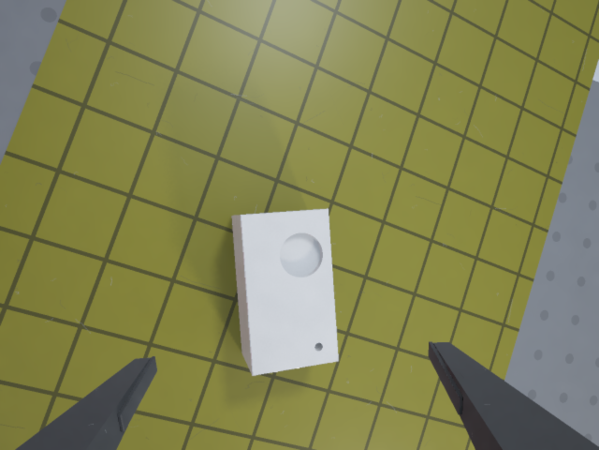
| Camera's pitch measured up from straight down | 15 degrees |
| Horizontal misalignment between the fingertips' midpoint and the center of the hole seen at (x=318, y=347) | 0.065 m |
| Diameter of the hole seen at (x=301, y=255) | 0.028 m |
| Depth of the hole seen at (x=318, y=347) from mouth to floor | 0.005 m |
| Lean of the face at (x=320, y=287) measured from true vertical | 90 degrees |
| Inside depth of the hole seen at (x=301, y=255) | 0.005 m |
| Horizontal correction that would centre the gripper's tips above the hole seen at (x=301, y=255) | 0.044 m |
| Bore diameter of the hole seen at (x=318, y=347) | 0.005 m |
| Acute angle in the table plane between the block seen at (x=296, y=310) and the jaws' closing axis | 89 degrees |
